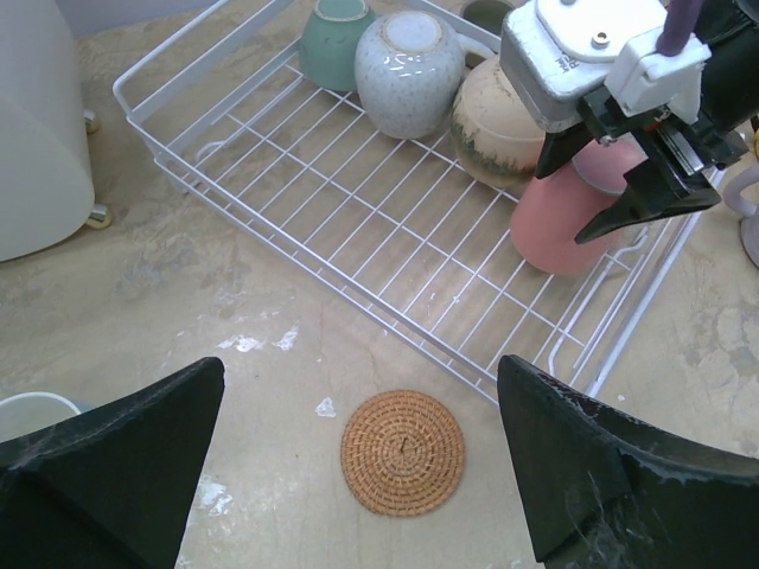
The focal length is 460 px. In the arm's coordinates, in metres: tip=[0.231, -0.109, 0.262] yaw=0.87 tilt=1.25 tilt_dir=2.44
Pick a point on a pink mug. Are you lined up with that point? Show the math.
Pink mug: pixel (557, 206)
Where the gripper would land if lowered vertically: (374, 443)
Error right in the picture ≈ 0.133 m
Error up in the picture ≈ 0.150 m
Picture right, in the arm's axes = (cos(yaw), sin(yaw)) = (cos(0.87), sin(0.87)) = (0.645, 0.764)
Picture up, in the arm's axes = (-sin(yaw), cos(yaw)) = (-0.764, 0.645)
Move = error right × picture right + error up × picture up = 0.133 × (0.645, 0.764) + 0.150 × (-0.764, 0.645) = (-0.029, 0.198) m
Target = tip + move = (0.231, -0.109) + (-0.029, 0.198) = (0.202, 0.089) m
Distance to move = √((-0.029)² + 0.198²) = 0.200 m
Lined up (within 0.02 m)? 0.200 ≥ 0.02, so no
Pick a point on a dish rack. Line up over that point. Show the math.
Dish rack: pixel (381, 216)
Where the gripper would land if lowered vertically: (374, 443)
Error right in the picture ≈ 0.005 m
Error up in the picture ≈ 0.214 m
Picture right, in the arm's axes = (cos(yaw), sin(yaw)) = (cos(0.87), sin(0.87)) = (0.645, 0.764)
Picture up, in the arm's axes = (-sin(yaw), cos(yaw)) = (-0.764, 0.645)
Move = error right × picture right + error up × picture up = 0.005 × (0.645, 0.764) + 0.214 × (-0.764, 0.645) = (-0.160, 0.142) m
Target = tip + move = (0.231, -0.109) + (-0.160, 0.142) = (0.071, 0.033) m
Distance to move = √((-0.160)² + 0.142²) = 0.214 m
Lined up before the move (within 0.02 m)? 0.214 ≥ 0.02, so no
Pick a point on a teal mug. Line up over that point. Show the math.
Teal mug: pixel (336, 26)
Where the gripper would land if lowered vertically: (374, 443)
Error right in the picture ≈ -0.034 m
Error up in the picture ≈ 0.351 m
Picture right, in the arm's axes = (cos(yaw), sin(yaw)) = (cos(0.87), sin(0.87)) = (0.645, 0.764)
Picture up, in the arm's axes = (-sin(yaw), cos(yaw)) = (-0.764, 0.645)
Move = error right × picture right + error up × picture up = -0.034 × (0.645, 0.764) + 0.351 × (-0.764, 0.645) = (-0.290, 0.200) m
Target = tip + move = (0.231, -0.109) + (-0.290, 0.200) = (-0.059, 0.091) m
Distance to move = √((-0.290)² + 0.200²) = 0.352 m
Lined up before the move (within 0.02 m)? 0.352 ≥ 0.02, so no
